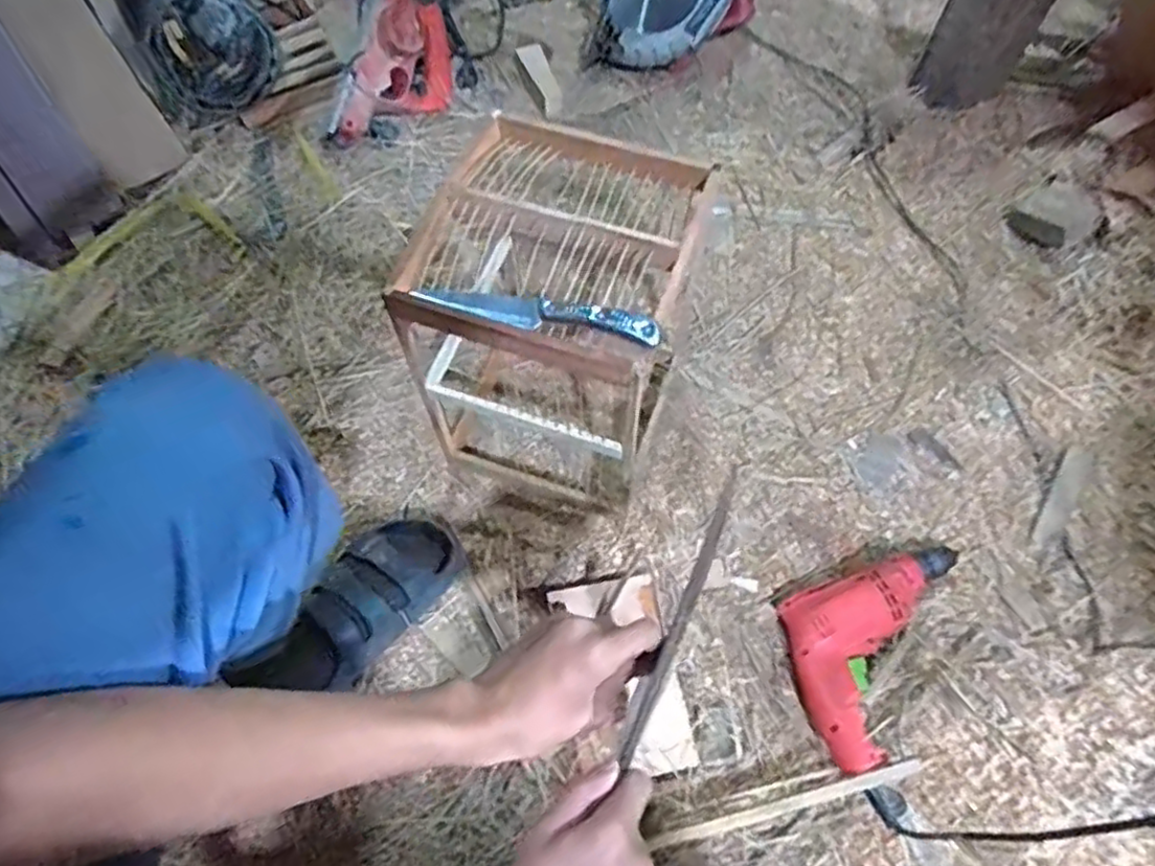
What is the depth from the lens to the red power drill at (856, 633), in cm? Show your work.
Edges: (925, 548), (845, 775)
True size parallel to the image plane ≈ 24.6 cm
Size in pixels = √((925 - 845)² + (775 - 548)²) = 241 px
Focal length ≈ 730 px
Distance from the camera = focal length × true size / size in pixels = 730 × 24.6 / 241 = 74.5 cm
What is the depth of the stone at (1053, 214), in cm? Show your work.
Edges: (1021, 237), (1088, 193)
True size parallel to the image plane ≈ 10.5 cm
Size in pixels = √((1088 - 1021)² + (237 - 193)²) = 80 px
Distance from the camera = focal length × true size / size in pixels = 730 × 10.5 / 80 = 95.8 cm
